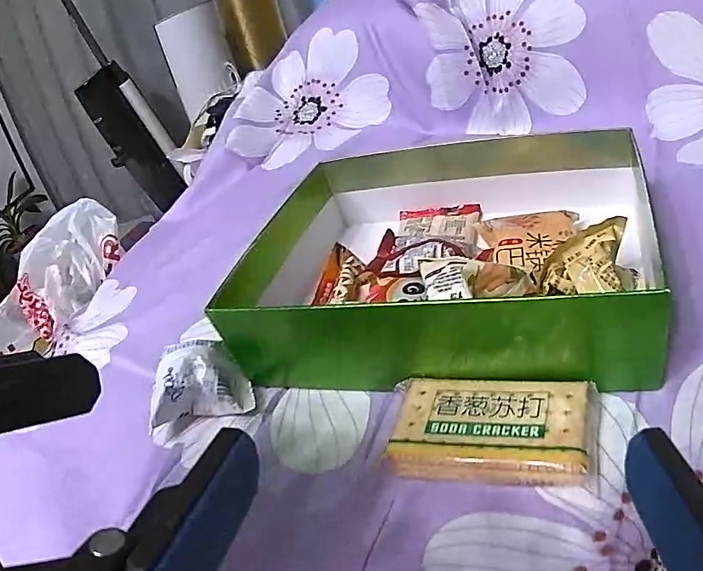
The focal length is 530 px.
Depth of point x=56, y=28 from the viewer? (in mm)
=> 1536 mm
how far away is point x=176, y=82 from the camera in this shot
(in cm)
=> 120.8 cm
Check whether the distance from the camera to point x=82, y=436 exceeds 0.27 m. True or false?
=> true
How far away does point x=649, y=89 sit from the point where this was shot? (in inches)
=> 18.5 in
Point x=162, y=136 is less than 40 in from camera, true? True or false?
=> false
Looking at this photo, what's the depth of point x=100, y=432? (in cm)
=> 36.6 cm
